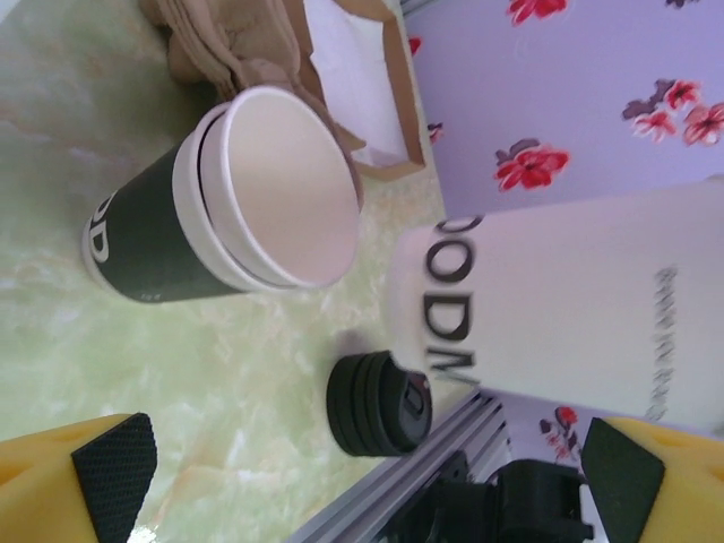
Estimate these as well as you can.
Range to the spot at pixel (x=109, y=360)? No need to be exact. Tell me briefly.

I'd say 232 mm.

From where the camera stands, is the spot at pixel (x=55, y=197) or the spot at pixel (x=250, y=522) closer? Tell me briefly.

Looks like the spot at pixel (x=55, y=197).

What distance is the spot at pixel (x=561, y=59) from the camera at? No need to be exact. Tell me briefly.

Roughly 704 mm from the viewpoint.

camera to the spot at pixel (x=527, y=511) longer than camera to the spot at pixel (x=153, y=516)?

Yes

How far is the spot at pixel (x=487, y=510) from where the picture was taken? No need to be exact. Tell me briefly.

Depth: 433 mm.

